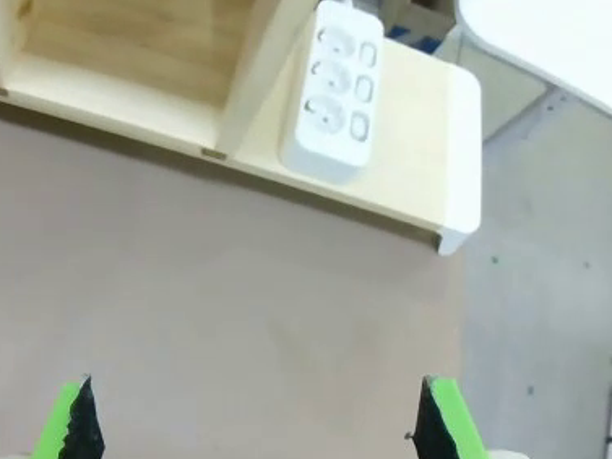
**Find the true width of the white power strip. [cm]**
7.1 cm

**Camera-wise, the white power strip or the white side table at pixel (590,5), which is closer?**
the white power strip

